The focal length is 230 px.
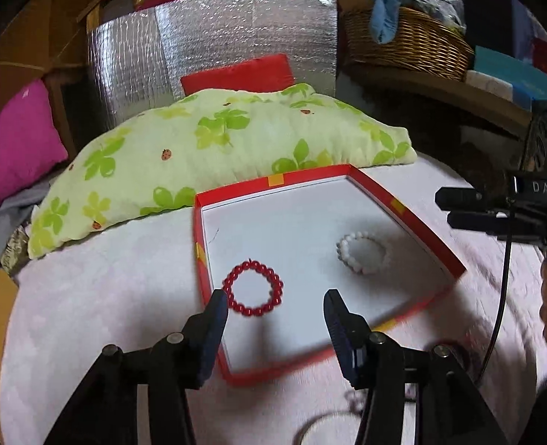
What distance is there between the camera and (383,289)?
0.209 meters

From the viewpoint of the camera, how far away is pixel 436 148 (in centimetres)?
74.5

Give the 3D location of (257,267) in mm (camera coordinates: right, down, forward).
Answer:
(-17, 47, 235)

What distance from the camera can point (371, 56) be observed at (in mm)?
547

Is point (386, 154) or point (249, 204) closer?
point (249, 204)

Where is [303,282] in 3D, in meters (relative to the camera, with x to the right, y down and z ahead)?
(0.030, 0.060, 0.225)

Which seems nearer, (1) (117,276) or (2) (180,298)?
(2) (180,298)

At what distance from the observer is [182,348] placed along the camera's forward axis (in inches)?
2.66

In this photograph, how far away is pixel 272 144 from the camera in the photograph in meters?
0.364

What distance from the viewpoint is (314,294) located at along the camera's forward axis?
21.2 centimetres

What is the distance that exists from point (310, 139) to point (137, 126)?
33.4 centimetres

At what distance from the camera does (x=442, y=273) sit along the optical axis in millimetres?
214

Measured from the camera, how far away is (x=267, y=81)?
74.5 centimetres

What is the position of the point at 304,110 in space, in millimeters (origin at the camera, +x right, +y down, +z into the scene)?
(57, -211, 389)

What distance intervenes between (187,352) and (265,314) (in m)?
0.137

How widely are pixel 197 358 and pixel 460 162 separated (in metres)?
0.992

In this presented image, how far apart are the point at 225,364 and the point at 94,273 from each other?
24.6 cm

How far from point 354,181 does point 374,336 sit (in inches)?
13.40

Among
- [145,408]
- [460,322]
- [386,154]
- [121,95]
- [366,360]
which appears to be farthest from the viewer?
[121,95]

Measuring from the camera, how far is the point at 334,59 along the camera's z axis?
76.0 centimetres

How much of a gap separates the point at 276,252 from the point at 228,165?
0.173 m

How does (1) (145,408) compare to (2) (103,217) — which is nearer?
(1) (145,408)

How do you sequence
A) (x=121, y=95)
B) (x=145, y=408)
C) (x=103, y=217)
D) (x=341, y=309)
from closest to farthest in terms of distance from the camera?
(x=341, y=309)
(x=145, y=408)
(x=103, y=217)
(x=121, y=95)
